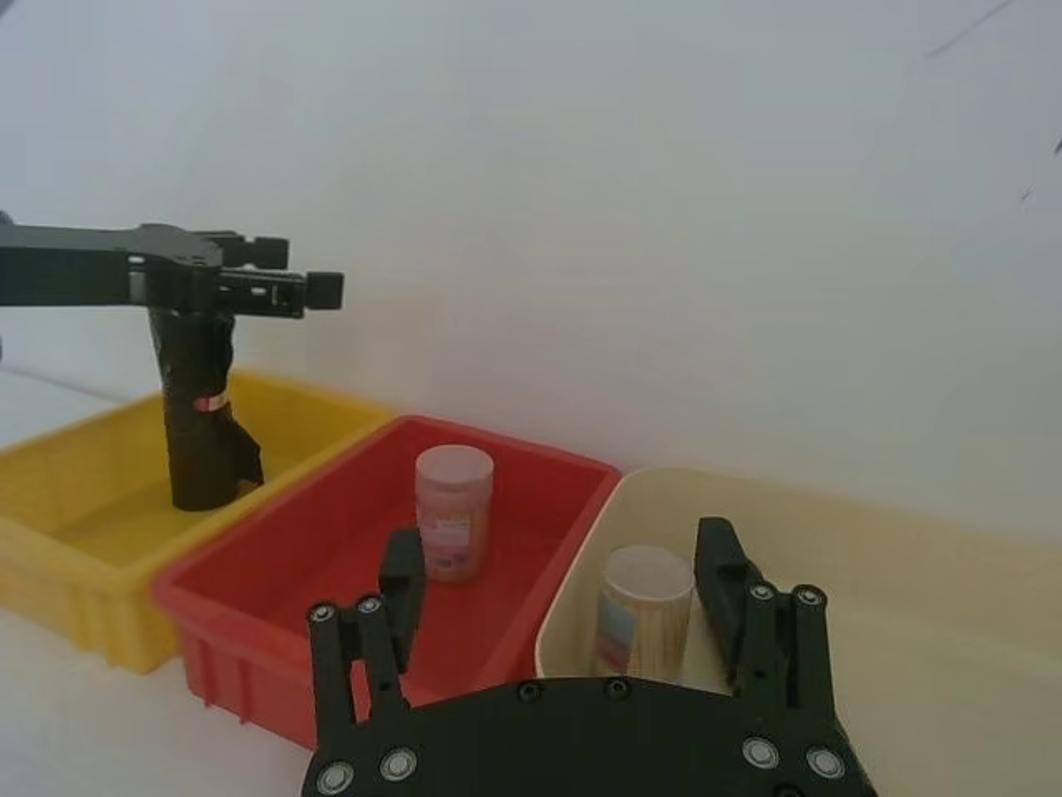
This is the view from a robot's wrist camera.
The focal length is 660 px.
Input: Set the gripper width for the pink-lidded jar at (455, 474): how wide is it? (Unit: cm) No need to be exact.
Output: about 5 centimeters
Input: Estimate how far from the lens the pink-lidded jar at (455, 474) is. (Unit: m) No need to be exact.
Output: about 0.42 meters
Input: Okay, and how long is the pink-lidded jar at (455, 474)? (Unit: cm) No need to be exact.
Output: about 9 centimeters
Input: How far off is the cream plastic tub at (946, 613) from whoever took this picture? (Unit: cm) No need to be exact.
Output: about 43 centimeters
